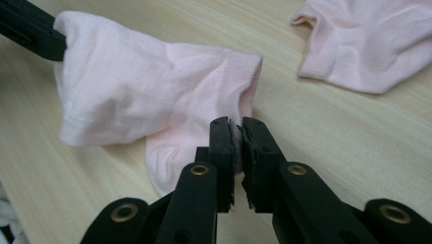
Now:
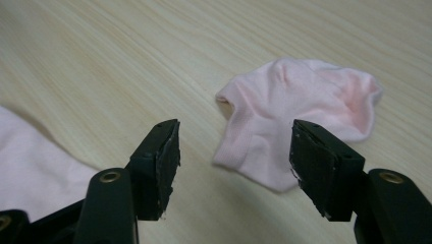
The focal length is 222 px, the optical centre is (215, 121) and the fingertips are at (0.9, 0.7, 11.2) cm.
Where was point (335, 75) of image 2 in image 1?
out of view
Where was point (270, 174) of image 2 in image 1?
[363, 78]
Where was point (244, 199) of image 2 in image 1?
[337, 107]
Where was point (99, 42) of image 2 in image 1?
out of view
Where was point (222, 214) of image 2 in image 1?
[317, 121]
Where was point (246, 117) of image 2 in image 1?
[328, 31]
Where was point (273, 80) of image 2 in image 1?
out of view
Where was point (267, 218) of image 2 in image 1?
[366, 120]
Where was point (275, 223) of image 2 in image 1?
[377, 124]
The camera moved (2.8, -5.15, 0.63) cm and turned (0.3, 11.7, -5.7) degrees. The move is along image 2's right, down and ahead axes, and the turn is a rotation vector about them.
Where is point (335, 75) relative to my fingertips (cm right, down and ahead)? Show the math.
In image 1: out of view, so can't triangulate
Depth by eye ~ 16.4 cm
Right of the camera = (x - centre x) * depth / focal length = (335 - 215) * 16.4 / 222 = 8.9 cm
Down from the camera = (y - centre y) * depth / focal length = (75 - 121) * 16.4 / 222 = -3.4 cm
Offset = (right, down, depth) - fingertips = (8.9, -3.4, 16.4) - (0.9, 0.7, 11.2) = (8.0, -4.1, 5.2) cm
Between the fingers? no
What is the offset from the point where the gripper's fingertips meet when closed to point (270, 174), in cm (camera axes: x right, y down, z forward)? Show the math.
In image 1: (363, 78)
Lens distortion: small
Without the rotation = (363, 78) rotated by (-0.3, -11.7, 5.7) degrees = (308, 95)
Parallax in y = 95 - 174 = -79 px
Pixels from centre = 95 - 121 = -26 px
Depth = (focal length * move down - pixels from centre * move ahead) / parallax = (222 * (-5.15) - (-26) * 0.63) / (-79) = (-1143.3 - (-16.38)) / (-79) = -1126.92 / (-79) = 14.3 cm
Right of the camera = (x - centre x) * depth / focal length = (270 - 215) * 14.3 / 222 = 3.5 cm
Down from the camera = (y - centre y) * depth / focal length = (174 - 121) * 14.3 / 222 = 3.4 cm
Offset = (right, down, depth) - fingertips = (3.5, 3.4, 14.3) - (0.9, 0.7, 11.2) = (2.6, 2.7, 3.1) cm
Between the fingers? no
